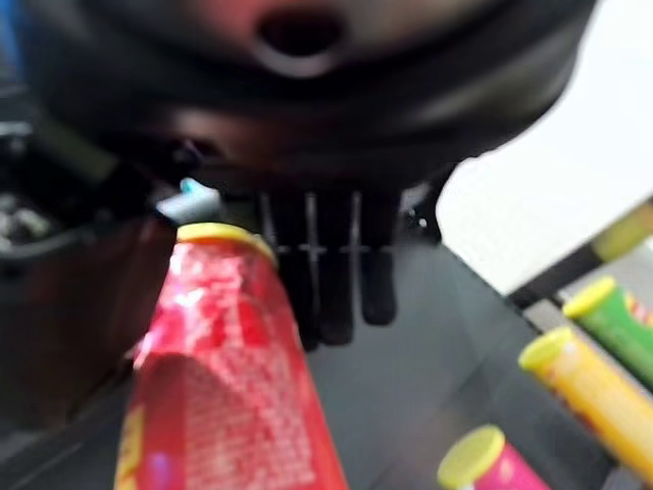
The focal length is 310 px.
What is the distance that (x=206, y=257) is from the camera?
3.98 inches

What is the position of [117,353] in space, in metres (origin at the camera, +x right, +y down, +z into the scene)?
(-0.048, 0.023, 0.071)

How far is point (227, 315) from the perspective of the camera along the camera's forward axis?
0.087 m

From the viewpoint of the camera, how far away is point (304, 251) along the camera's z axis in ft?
0.416

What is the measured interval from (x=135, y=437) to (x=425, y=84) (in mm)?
96

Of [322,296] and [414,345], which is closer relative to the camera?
[322,296]

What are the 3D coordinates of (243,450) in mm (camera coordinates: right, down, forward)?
(-18, 43, 68)

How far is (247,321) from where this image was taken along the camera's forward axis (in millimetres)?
87

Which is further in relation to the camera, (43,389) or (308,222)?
(308,222)

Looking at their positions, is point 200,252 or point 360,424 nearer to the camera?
point 200,252

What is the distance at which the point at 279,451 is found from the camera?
70 mm

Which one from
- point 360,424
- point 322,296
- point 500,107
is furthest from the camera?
point 360,424

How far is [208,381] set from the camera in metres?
0.076

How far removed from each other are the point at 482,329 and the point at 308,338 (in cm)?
46.7

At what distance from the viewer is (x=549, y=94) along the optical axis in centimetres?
5.9

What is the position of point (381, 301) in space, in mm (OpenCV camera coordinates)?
(23, 19, 127)

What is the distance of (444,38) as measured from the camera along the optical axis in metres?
0.045

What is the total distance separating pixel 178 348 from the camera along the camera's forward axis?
3.19 inches

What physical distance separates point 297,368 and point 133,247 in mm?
53

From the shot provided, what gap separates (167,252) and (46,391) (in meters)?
0.037

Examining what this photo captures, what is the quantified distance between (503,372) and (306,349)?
44.9cm

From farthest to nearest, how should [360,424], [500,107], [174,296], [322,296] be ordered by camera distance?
[360,424]
[322,296]
[174,296]
[500,107]

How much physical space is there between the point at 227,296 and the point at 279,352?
23mm
